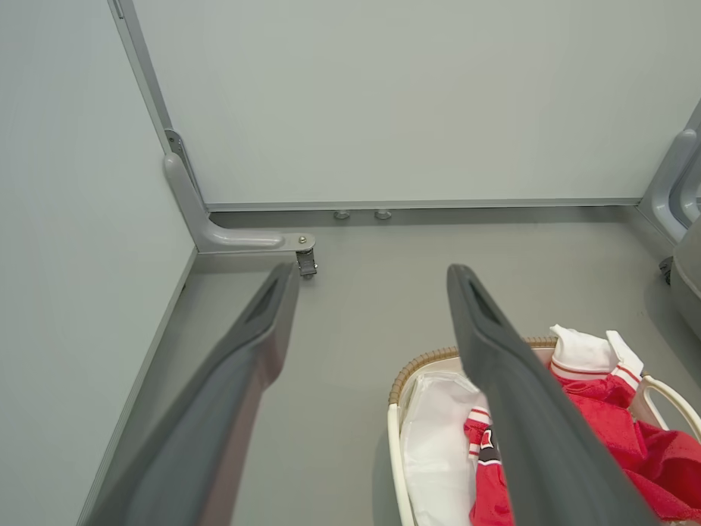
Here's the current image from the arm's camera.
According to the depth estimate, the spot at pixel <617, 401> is 39.3 cm from the camera.
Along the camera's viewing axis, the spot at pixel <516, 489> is 6.9 cm out.
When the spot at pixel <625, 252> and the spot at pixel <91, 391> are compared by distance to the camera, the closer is the spot at pixel <91, 391>.
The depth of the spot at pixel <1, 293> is 28.8 cm.
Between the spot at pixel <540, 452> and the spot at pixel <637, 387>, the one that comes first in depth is the spot at pixel <540, 452>.
